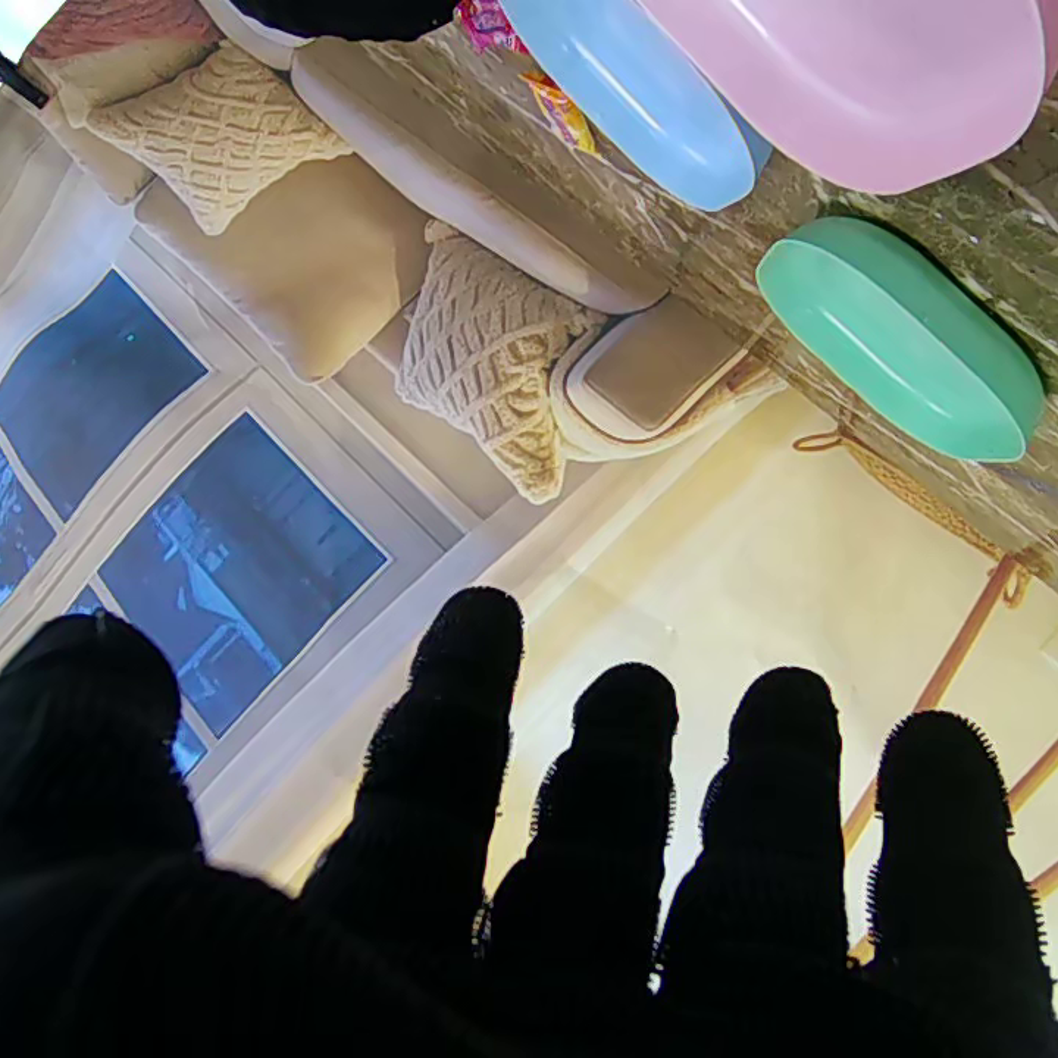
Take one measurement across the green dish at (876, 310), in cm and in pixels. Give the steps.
Physical size ≈ 12.1 cm
Edges: (790, 235), (1026, 446)
Size in pixels = √((1026 − 790)² + (446 − 235)²) = 317 px
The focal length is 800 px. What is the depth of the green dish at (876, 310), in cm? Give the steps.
Distance = focal length × physical size / size in pixels = 800 × 12.1 / 317 = 30.5 cm
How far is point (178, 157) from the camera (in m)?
0.804
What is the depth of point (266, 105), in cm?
81.7
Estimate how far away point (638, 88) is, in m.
0.321
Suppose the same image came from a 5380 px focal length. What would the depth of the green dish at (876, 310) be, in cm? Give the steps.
Distance = focal length × physical size / size in pixels = 5380 × 12.1 / 317 = 205.4 cm
